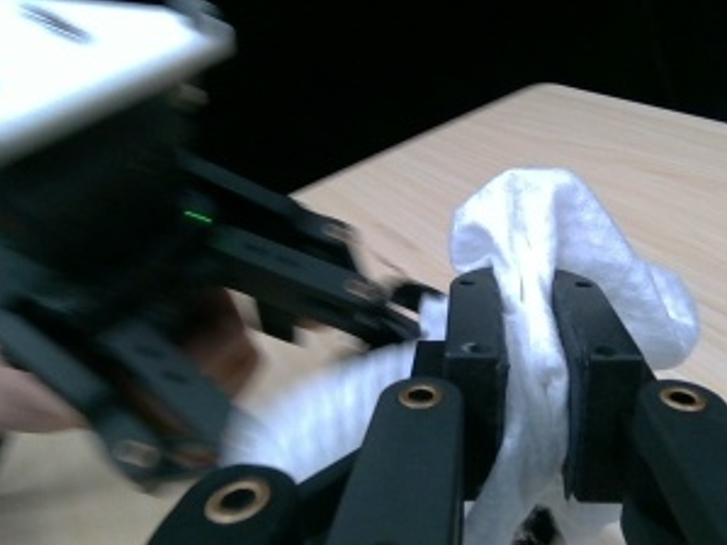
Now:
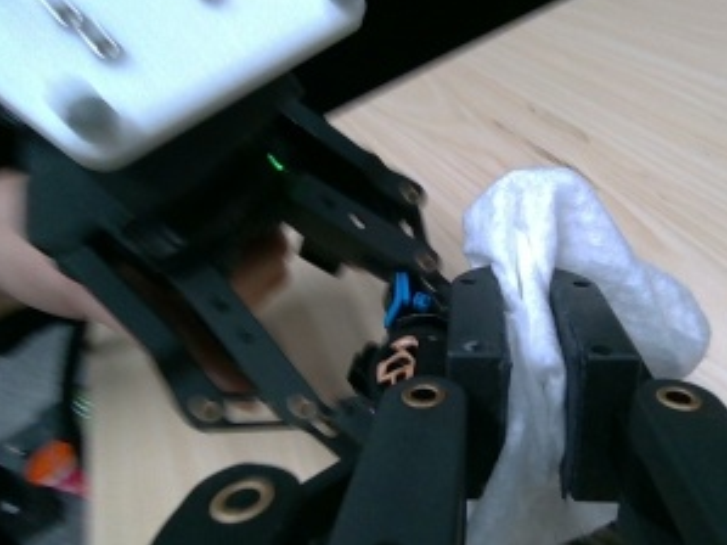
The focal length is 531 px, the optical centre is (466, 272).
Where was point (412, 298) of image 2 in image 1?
moved
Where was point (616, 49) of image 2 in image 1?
[450, 181]
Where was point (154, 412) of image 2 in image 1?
[53, 474]
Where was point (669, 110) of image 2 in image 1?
hidden
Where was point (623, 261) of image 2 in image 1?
moved
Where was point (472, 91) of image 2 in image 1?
[341, 210]
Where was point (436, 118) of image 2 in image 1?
hidden
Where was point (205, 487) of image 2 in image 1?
on the gripper
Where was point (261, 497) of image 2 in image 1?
on the gripper
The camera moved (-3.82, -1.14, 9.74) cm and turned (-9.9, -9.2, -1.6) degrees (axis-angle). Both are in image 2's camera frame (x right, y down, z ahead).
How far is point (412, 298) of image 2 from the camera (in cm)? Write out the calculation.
Match in image 1: it moved, so can't triangulate
Depth by eye ≈ 15.9 cm
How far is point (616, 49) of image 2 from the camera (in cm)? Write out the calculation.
Match in image 1: (450, 181)
Lens distortion: small
Corrected for the turn = (450, 181) rotated by (9.9, 9.2, 1.6) degrees = (541, 82)
Disparity in x = 541 - 616 = -75 px
Pixels from centre = 541 - 466 = 75 px
Depth = (focal length × move right - pixels from centre × move ahead) / disparity = (531 × (-3.82) - 75 × 9.74) / (-75) = (-2028.42 - 730.5) / (-75) = -2758.92 / (-75) = 36.8 cm
